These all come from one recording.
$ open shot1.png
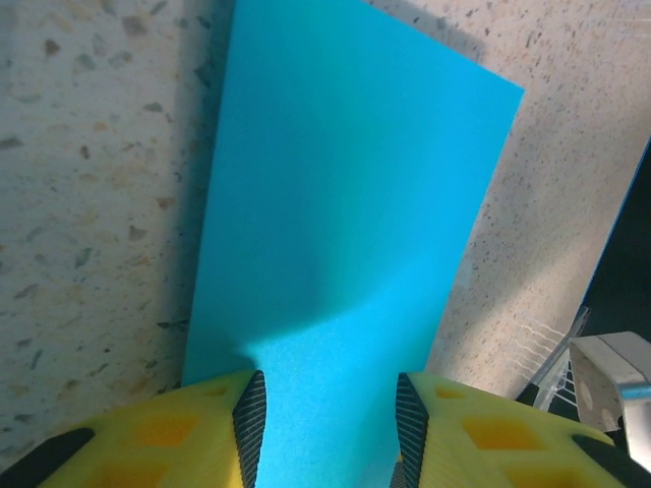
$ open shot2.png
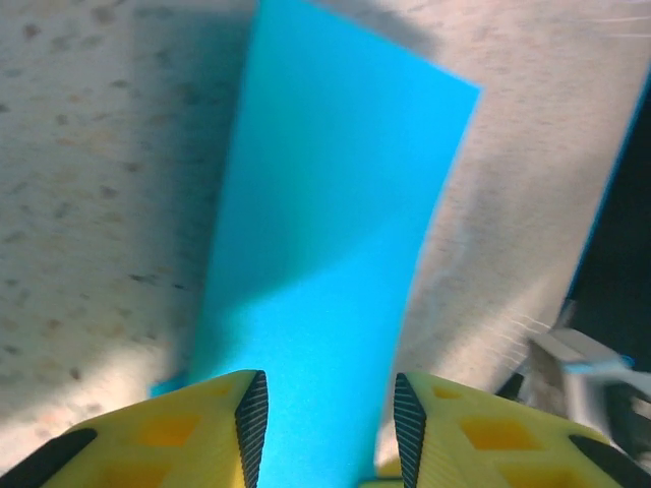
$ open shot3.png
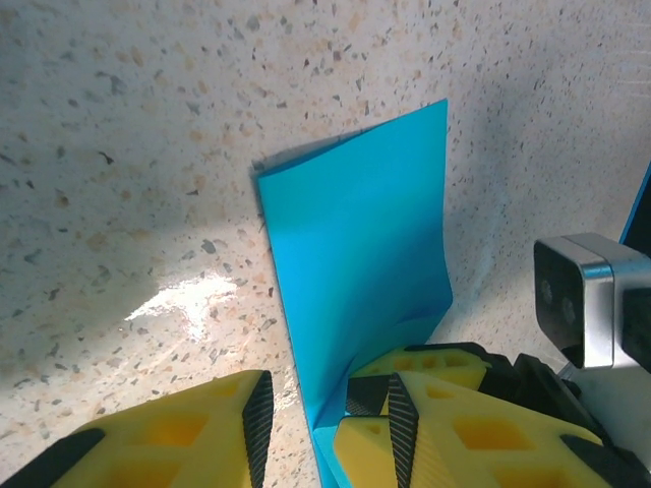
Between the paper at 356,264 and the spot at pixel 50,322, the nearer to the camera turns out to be the spot at pixel 50,322.
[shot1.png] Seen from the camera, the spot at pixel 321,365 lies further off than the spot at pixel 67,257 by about 4.5cm.
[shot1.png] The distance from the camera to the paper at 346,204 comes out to 9.3cm.
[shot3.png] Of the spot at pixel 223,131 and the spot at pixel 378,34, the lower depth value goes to the spot at pixel 223,131.
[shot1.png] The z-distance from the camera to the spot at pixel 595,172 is 30.6cm.
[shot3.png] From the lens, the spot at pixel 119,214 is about 9.0cm away.
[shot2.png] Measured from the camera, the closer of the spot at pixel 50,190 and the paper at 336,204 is the spot at pixel 50,190.
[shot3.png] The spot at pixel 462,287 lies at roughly 22.9cm from the camera.
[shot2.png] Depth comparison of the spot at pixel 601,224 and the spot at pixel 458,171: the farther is the spot at pixel 601,224.
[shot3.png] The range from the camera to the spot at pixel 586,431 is 6.3cm.
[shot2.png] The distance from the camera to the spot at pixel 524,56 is 19.7cm.
